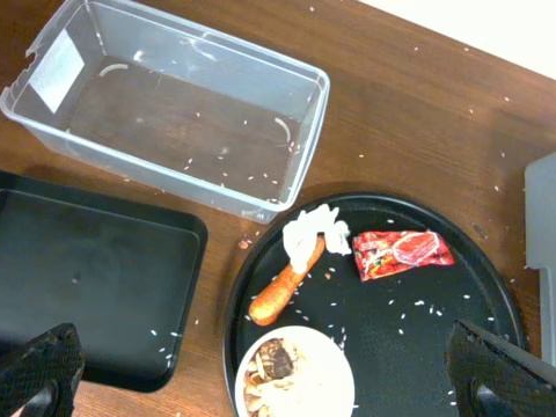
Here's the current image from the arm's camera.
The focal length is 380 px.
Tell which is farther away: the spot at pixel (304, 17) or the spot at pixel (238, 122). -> The spot at pixel (304, 17)
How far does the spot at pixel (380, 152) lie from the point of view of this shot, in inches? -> Around 21.2 inches
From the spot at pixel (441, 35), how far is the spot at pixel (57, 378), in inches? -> Around 28.3 inches
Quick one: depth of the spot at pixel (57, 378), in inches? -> Around 3.3 inches
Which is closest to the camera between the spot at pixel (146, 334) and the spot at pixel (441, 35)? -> The spot at pixel (146, 334)
